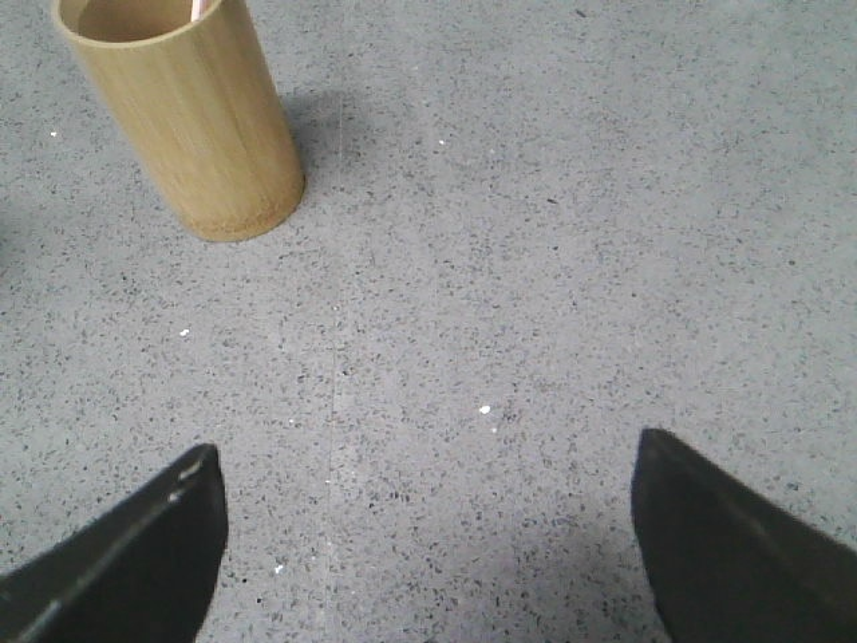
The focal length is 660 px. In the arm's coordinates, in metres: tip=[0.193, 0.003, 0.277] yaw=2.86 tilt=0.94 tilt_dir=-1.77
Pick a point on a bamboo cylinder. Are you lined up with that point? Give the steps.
Bamboo cylinder: pixel (185, 87)
Going straight down, the gripper lands at: (493, 628)
Error right in the image ~ -0.111 m
Error up in the image ~ 0.198 m
Image right, in the arm's axes = (cos(yaw), sin(yaw)) = (cos(2.86), sin(2.86)) = (-0.961, 0.278)
Image up, in the arm's axes = (-sin(yaw), cos(yaw)) = (-0.278, -0.961)
Move = error right * image right + error up * image up = -0.111 * (-0.961, 0.278) + 0.198 * (-0.278, -0.961) = (0.052, -0.221) m
Goal = tip + move = (0.193, 0.003) + (0.052, -0.221) = (0.245, -0.218) m
Distance to move = sqrt(0.052**2 + (-0.221)**2) = 0.227 m
Lined up (within 0.02 m)? 0.227 >= 0.02, so no
